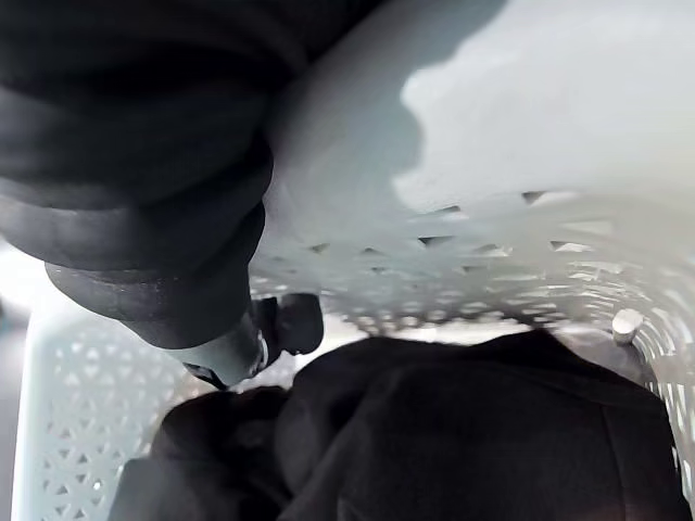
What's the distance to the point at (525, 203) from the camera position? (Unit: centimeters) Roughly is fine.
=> roughly 7 cm
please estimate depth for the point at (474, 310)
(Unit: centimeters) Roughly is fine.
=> roughly 14 cm
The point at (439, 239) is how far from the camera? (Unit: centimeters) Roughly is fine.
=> roughly 8 cm
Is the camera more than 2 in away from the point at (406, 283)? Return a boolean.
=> true
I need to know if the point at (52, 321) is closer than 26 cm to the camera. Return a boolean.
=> true
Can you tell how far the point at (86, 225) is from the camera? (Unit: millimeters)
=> roughly 53 mm
